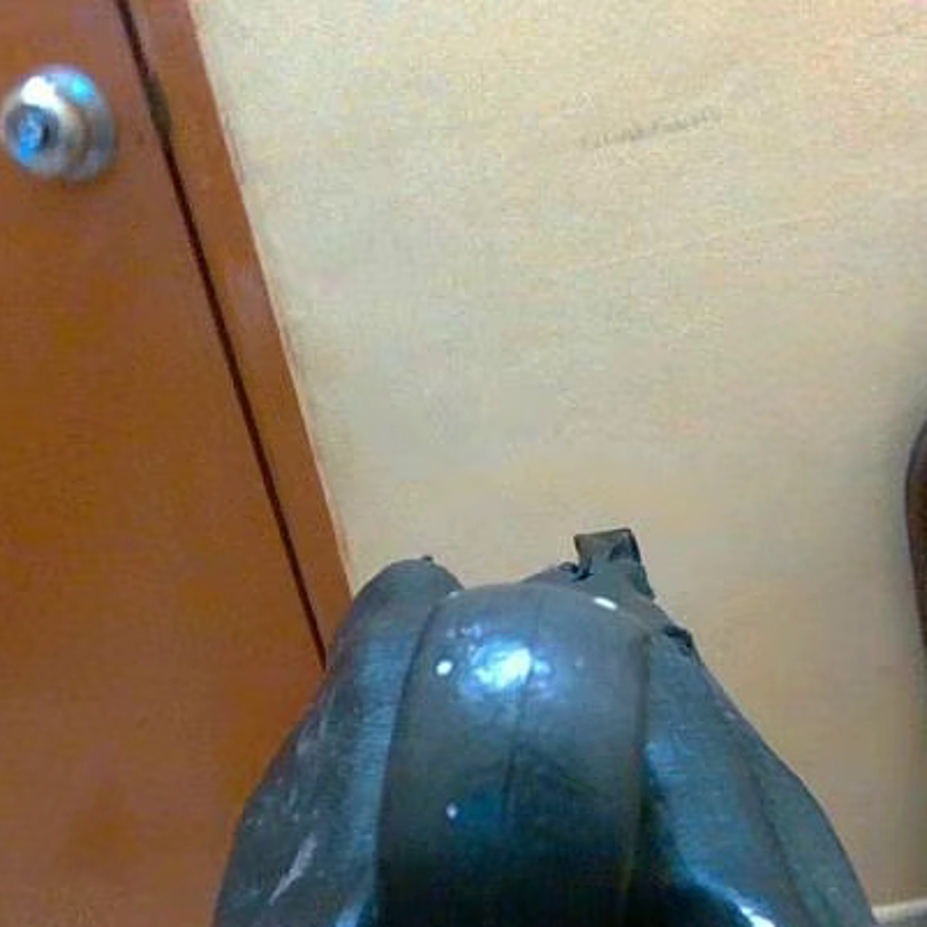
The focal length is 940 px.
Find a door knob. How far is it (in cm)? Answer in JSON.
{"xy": [54, 121], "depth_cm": 53.7}
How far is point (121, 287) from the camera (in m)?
0.605
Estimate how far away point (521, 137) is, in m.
0.568
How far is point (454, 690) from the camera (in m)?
0.063
